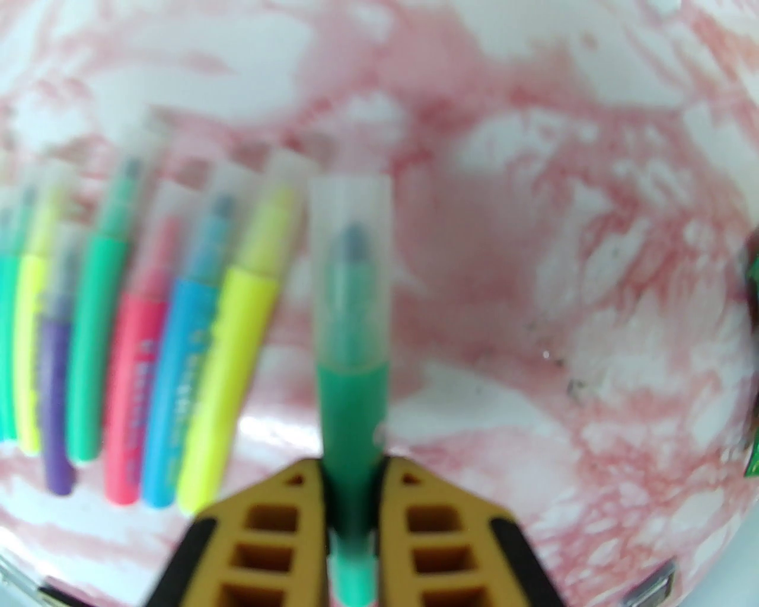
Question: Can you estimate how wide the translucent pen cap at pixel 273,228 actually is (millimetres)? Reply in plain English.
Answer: From the image, the width of the translucent pen cap at pixel 273,228 is estimated at 15mm.

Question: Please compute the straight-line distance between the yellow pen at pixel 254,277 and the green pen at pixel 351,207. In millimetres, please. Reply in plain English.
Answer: The yellow pen at pixel 254,277 and the green pen at pixel 351,207 sit about 50mm from each other.

